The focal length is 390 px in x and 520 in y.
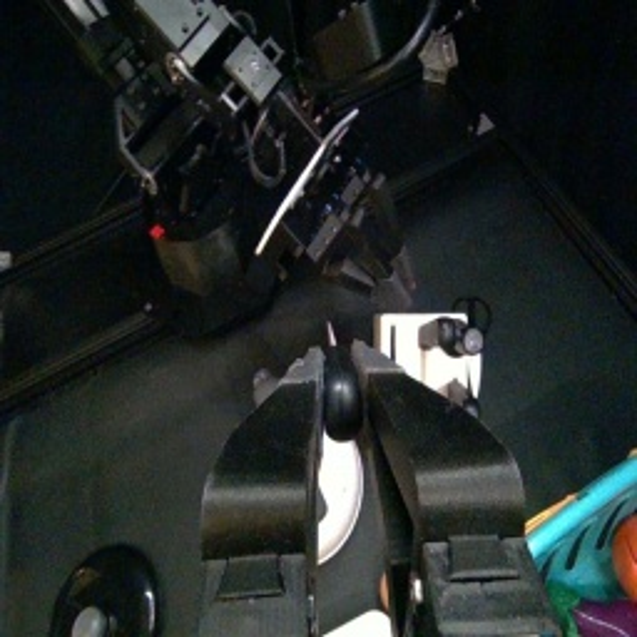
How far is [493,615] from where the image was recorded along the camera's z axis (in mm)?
63

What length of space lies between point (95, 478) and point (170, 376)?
0.115 meters

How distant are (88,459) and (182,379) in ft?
0.403

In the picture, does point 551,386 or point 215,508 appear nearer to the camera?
point 215,508

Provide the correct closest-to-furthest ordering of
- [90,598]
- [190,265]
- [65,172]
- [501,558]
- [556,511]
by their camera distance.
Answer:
1. [501,558]
2. [556,511]
3. [90,598]
4. [190,265]
5. [65,172]

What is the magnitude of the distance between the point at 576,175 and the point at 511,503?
0.542 metres

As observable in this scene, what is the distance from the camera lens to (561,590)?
1.097 feet

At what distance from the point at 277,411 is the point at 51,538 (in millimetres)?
447

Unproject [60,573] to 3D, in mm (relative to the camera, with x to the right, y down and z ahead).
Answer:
(-266, 197, 395)

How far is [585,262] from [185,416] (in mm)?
518

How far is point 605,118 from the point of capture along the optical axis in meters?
0.440

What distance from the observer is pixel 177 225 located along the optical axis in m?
0.443

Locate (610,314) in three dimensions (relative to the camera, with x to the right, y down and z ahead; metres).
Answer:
(0.344, -0.002, 0.458)

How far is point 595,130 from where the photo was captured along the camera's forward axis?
45.5cm

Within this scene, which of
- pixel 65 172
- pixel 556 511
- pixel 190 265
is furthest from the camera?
pixel 65 172

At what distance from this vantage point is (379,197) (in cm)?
31.9

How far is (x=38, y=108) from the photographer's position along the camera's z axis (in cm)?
51.3

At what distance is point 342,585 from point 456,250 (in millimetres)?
344

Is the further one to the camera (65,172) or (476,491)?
(65,172)

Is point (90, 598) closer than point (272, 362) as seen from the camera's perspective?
Yes

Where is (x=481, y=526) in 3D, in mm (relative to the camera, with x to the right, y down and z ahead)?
(29, 29, 71)

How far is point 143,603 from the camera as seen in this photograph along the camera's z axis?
36.8 cm

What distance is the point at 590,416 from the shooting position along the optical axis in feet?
1.341
